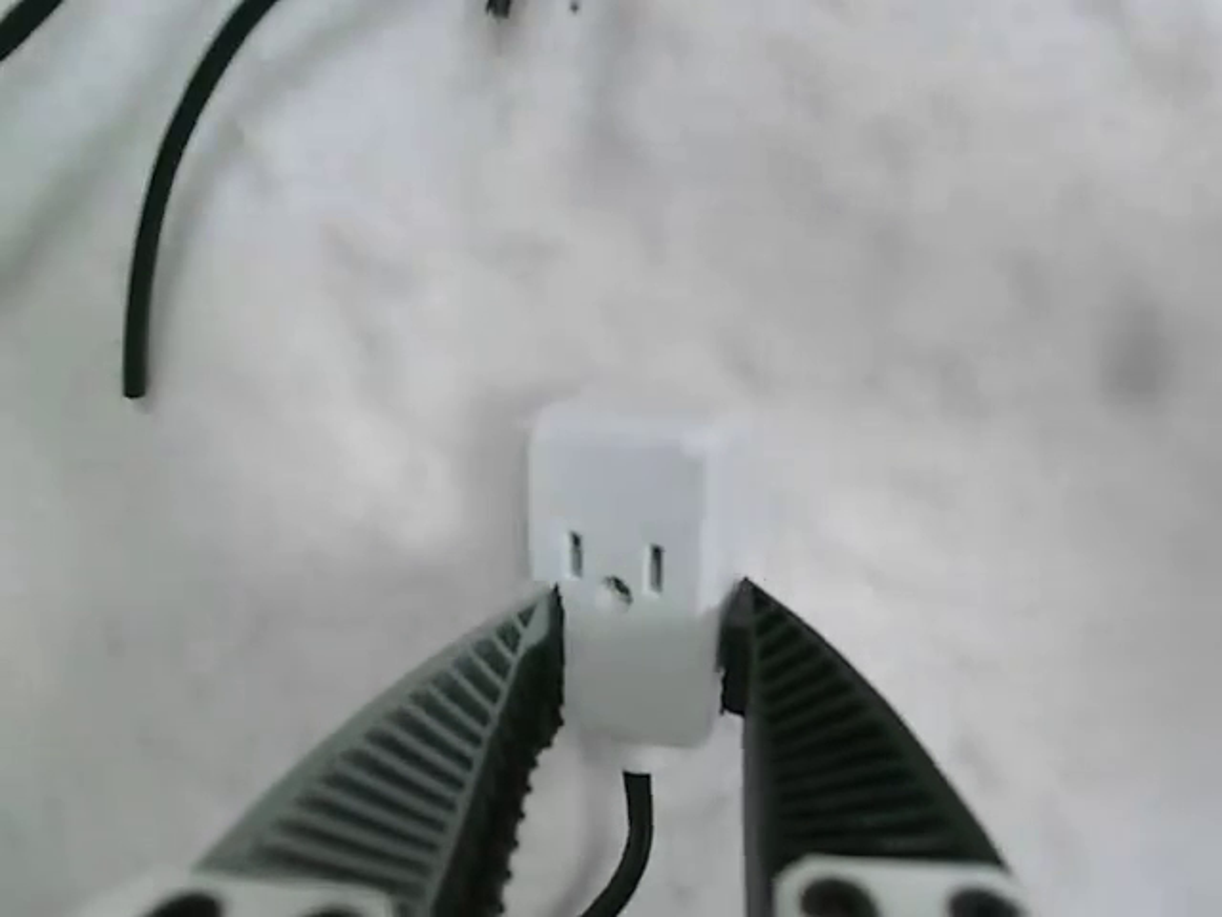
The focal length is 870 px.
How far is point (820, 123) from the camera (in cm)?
11.0
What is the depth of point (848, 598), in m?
0.13
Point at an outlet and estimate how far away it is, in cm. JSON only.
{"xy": [638, 478], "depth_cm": 11.1}
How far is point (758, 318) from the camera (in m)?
0.12
